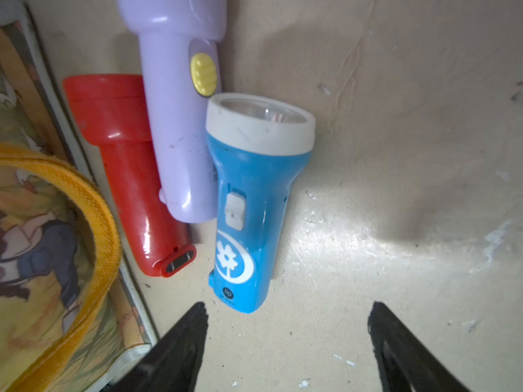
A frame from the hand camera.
The red flashlight at (x=106, y=98) — left of the gripper or not?
Answer:
Yes
How close are the fingertips to the stubby lilac plastic flashlight at (x=179, y=24), distance-wise?
Answer:
0.124 meters
How far past the fingertips, in the pointing direction, is the red flashlight at (x=106, y=98)?
Answer:
0.057 meters
Per the end effector's camera, does it need to go up or down to point at the red flashlight at (x=106, y=98)?
Answer:
Up
